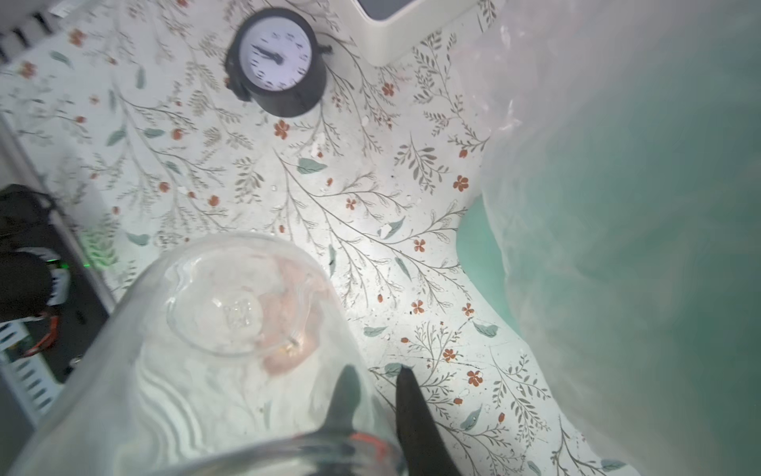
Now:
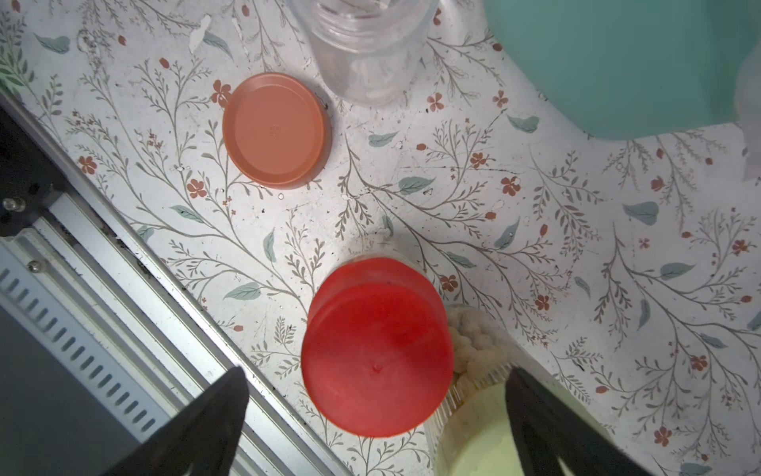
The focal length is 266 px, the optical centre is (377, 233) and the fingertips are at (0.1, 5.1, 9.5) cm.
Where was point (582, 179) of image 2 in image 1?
[532, 378]
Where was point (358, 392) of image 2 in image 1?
out of view
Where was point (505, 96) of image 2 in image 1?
[472, 307]
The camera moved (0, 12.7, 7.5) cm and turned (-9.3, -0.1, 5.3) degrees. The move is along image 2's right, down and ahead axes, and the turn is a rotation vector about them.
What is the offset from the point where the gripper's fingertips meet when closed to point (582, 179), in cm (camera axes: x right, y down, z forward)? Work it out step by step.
Match in image 1: (532, 378)
Lens distortion: small, but non-square pixels can throw off triangulation
Estimated depth ≈ 23.4 cm
Right of the camera ≈ 18.0 cm
Down from the camera ≈ -4.4 cm
Offset = (right, down, depth) − fingertips = (18.0, -4.4, 23.4) − (0.1, 5.1, 9.5) = (17.9, -9.5, 13.9) cm
Would closing now pinch that exact spot? no
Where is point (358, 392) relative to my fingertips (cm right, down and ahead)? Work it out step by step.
Match in image 1: out of view, so can't triangulate
Estimated depth ≈ 10.9 cm
Right of the camera ≈ -0.8 cm
Down from the camera ≈ 6.1 cm
Offset = (right, down, depth) − fingertips = (-0.8, 6.1, 10.9) − (0.1, 5.1, 9.5) = (-0.9, 1.0, 1.4) cm
Would closing now pinch that exact spot? maybe
